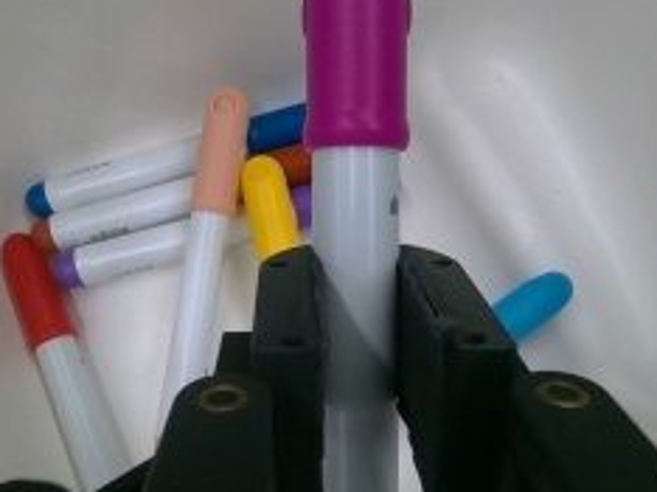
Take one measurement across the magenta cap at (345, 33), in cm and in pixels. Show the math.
True size ~ 1.6 cm
Edge pixels: (304, 33), (405, 33)
Size in pixels = 405 - 304 = 101 px
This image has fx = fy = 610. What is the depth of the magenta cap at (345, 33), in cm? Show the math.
Distance from the camera = focal length * true size / size in pixels = 610 * 1.6 / 101 = 9.7 cm
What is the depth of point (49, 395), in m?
0.214
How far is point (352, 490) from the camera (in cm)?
9.6
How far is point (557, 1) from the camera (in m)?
0.212
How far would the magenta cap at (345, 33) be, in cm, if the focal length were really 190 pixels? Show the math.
Distance from the camera = focal length * true size / size in pixels = 190 * 1.6 / 101 = 3.0 cm
